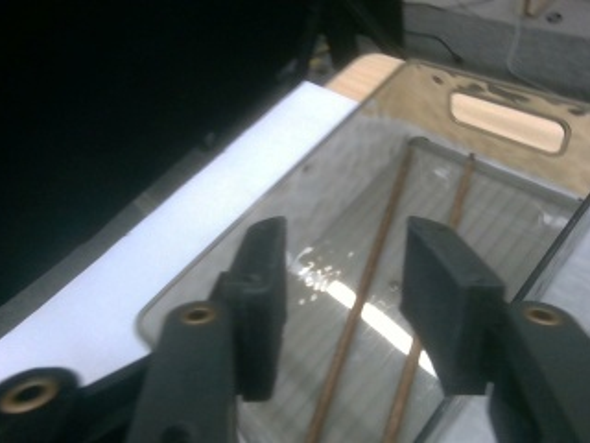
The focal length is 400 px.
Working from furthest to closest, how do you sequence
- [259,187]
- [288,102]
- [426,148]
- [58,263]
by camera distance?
[58,263]
[288,102]
[259,187]
[426,148]

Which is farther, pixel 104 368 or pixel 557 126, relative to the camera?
pixel 104 368

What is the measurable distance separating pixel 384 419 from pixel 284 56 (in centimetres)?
131.4

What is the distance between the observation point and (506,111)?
276mm

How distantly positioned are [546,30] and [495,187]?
140.3 cm

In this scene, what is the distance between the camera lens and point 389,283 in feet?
0.90

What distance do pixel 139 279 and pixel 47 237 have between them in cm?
95.1

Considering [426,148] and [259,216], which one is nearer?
[259,216]

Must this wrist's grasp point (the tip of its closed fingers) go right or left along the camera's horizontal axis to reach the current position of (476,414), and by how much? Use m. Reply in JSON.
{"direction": "right", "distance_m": 0.086}

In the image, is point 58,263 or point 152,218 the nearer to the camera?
point 152,218

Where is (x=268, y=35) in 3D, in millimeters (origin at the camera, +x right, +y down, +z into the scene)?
(-82, -581, 1256)

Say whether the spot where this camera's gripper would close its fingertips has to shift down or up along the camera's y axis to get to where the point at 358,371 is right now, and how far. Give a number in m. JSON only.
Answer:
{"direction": "down", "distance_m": 0.087}

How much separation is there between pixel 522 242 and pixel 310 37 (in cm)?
122.0

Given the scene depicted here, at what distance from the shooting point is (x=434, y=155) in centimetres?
32.6

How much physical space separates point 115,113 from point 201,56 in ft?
0.95

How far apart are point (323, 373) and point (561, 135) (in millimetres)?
215

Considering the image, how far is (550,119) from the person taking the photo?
0.24 meters

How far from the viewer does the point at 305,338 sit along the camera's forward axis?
0.885 ft

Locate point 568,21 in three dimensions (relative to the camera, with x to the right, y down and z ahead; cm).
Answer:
(93.2, -68.1, 132.0)

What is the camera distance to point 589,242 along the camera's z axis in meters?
0.25

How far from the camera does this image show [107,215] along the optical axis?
1.22 meters

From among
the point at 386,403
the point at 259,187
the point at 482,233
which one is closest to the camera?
the point at 386,403

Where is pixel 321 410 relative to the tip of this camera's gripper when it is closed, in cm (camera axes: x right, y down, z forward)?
(0.3, 10.6, 12.6)

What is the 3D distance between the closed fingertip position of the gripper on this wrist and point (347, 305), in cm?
17.2

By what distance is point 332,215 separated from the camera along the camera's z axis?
0.31m

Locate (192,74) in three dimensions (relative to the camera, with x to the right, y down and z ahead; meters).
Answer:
(-0.291, -0.420, 1.155)

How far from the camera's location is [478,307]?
0.07m
